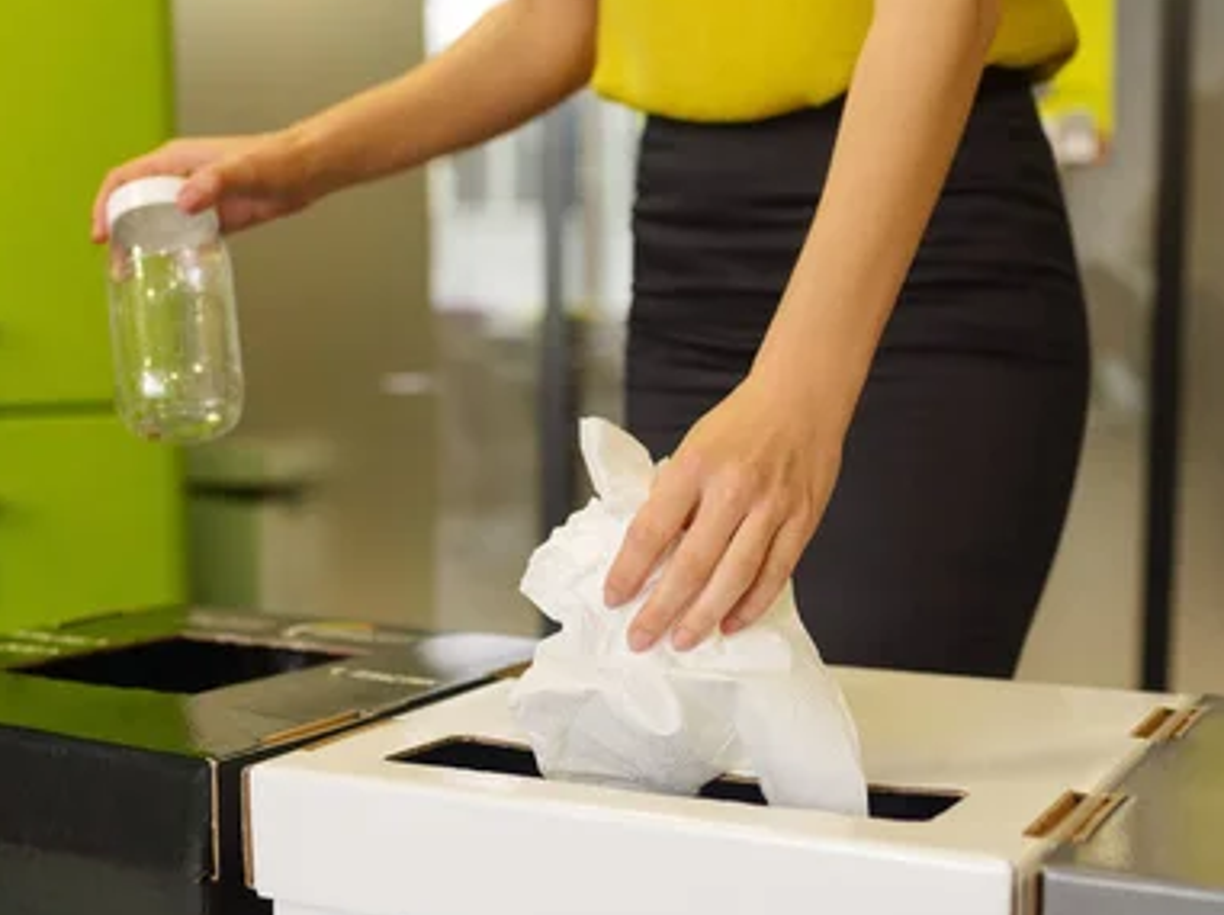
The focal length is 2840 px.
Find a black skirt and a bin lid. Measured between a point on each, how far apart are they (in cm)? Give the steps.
Black skirt: at (930, 380), depth ≈ 191.0 cm
Bin lid: at (711, 845), depth ≈ 136.6 cm
Difference across the image ≈ 29.9 cm
Depth difference = 191.0 - 136.6 = 54.4 cm
Straight-line distance = sqrt(difference across the image^2 + depth difference^2) = sqrt(29.9^2 + 54.4^2) = 62.1 cm
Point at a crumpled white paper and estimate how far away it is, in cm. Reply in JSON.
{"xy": [666, 685], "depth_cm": 145.8}
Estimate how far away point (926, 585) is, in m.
1.88
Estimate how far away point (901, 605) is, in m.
1.87
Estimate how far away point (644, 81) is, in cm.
199.4
